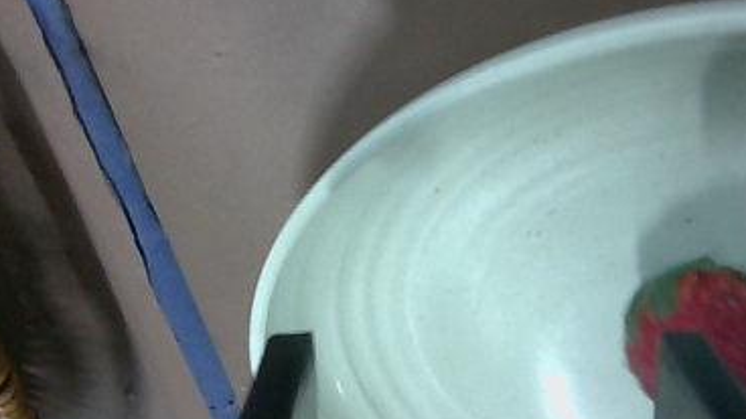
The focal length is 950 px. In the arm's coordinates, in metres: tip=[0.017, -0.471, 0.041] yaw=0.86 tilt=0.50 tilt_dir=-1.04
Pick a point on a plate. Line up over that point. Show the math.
Plate: at (444, 270)
Going straight down, the gripper lands at: (512, 226)
Offset right in the image ~ -0.013 m
Offset up in the image ~ -0.014 m
Image right, in the arm's axes = (cos(yaw), sin(yaw)) = (cos(0.86), sin(0.86)) = (0.652, 0.758)
Image up, in the arm's axes = (-sin(yaw), cos(yaw)) = (-0.758, 0.652)
Move = offset right * image right + offset up * image up = -0.013 * (0.652, 0.758) + (-0.014) * (-0.758, 0.652) = (0.002, -0.019) m
New position = tip + move = (0.017, -0.471) + (0.002, -0.019) = (0.019, -0.490) m
Distance to move = sqrt(0.002**2 + (-0.019)**2) = 0.019 m
Lined up before moving (within 0.02 m)? 0.019 < 0.02, so yes
